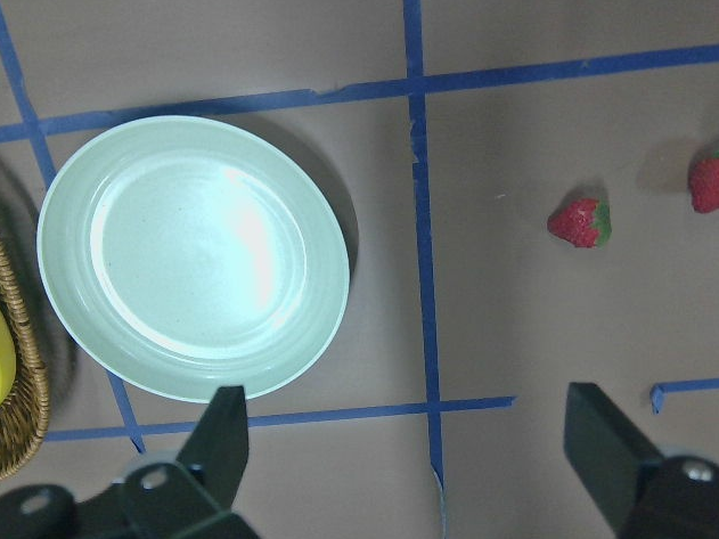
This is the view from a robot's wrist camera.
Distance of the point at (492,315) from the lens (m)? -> 0.377
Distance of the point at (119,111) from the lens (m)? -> 0.325
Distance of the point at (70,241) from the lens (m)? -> 0.344
